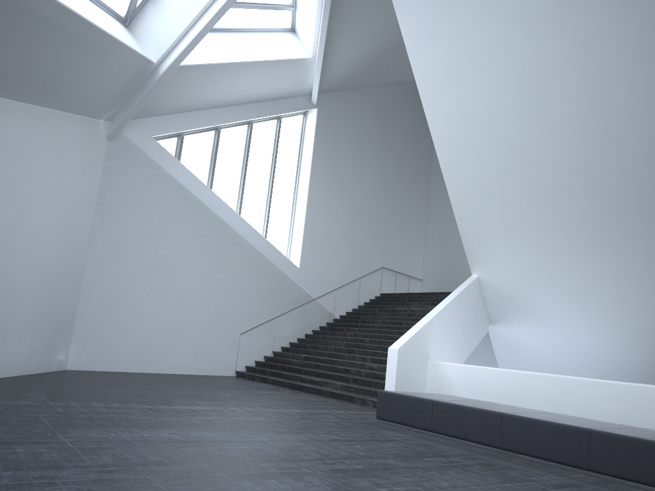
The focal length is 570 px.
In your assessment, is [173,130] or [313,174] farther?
[313,174]

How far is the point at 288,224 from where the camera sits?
20.0m

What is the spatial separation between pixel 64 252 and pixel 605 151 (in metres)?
11.1

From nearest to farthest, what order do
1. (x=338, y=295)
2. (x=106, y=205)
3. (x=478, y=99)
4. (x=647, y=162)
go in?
(x=647, y=162)
(x=478, y=99)
(x=106, y=205)
(x=338, y=295)

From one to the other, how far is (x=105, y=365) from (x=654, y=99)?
12761 millimetres

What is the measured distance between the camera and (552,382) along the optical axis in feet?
34.9

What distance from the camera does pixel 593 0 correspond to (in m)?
8.83

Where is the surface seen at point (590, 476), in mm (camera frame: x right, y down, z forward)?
(2808, 2467, 6052)

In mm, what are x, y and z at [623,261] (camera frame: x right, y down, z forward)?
(6327, 334, 12106)

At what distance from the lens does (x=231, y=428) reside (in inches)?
282

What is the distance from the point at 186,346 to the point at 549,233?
9.89m

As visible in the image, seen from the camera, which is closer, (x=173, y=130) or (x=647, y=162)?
(x=647, y=162)

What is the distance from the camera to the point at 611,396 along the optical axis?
31.9ft

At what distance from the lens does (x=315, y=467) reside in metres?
5.39

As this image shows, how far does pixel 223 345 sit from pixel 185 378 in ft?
8.69

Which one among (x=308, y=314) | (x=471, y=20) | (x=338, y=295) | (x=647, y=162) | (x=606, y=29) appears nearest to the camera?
(x=606, y=29)

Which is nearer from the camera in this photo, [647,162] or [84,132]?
[647,162]

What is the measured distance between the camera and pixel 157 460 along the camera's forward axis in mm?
4976

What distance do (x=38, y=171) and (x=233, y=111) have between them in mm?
7719

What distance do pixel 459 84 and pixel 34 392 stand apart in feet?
32.5

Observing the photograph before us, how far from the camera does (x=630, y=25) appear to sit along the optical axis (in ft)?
28.4

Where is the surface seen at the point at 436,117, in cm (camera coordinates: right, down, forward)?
(259, -303, 1347)

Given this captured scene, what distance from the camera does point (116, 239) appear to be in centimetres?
1408
